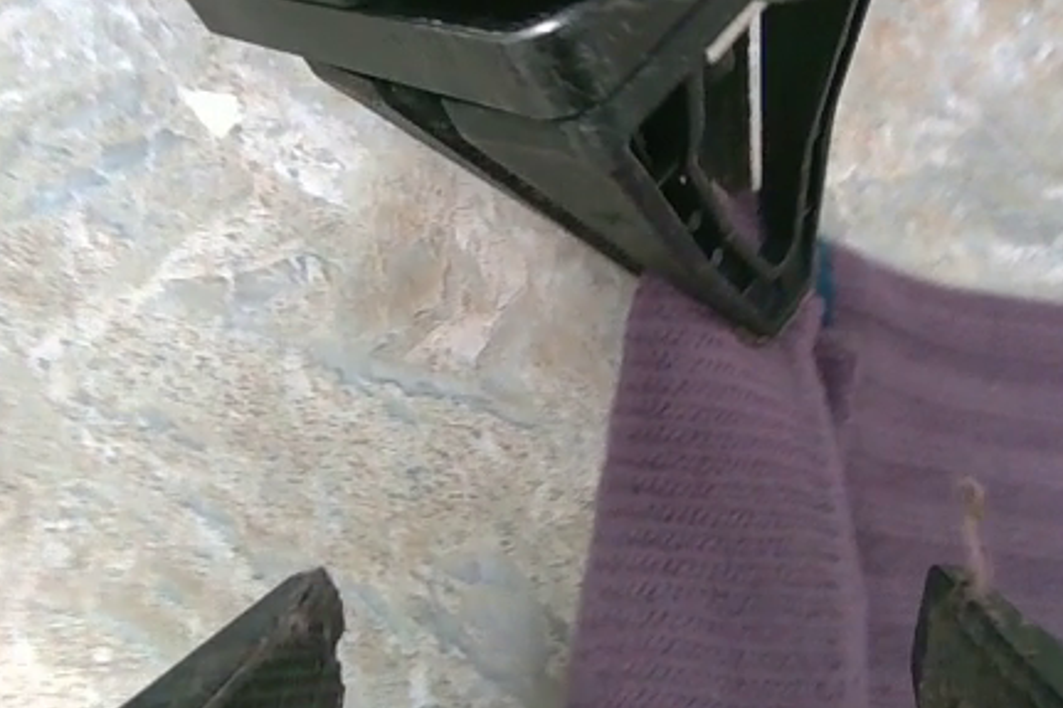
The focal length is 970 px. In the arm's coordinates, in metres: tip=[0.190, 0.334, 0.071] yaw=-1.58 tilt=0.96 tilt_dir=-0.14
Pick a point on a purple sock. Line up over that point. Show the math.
Purple sock: pixel (1044, 492)
Spot straight below the gripper: (578, 662)
Offset right in the picture: about 0.090 m
Offset up in the picture: about 0.034 m
Picture right, in the arm's axes = (cos(yaw), sin(yaw)) = (cos(-1.58), sin(-1.58)) = (-0.009, -1.000)
Picture up, in the arm's axes = (-sin(yaw), cos(yaw)) = (1.000, -0.009)
Move = offset right * picture right + offset up * picture up = 0.090 * (-0.009, -1.000) + 0.034 * (1.000, -0.009) = (0.033, -0.090) m
New position = tip + move = (0.190, 0.334) + (0.033, -0.090) = (0.223, 0.244) m
Distance to move = sqrt(0.033^2 + (-0.090)^2) = 0.096 m
Lined up to begin with (within 0.02 m)? 0.096 >= 0.02, so no
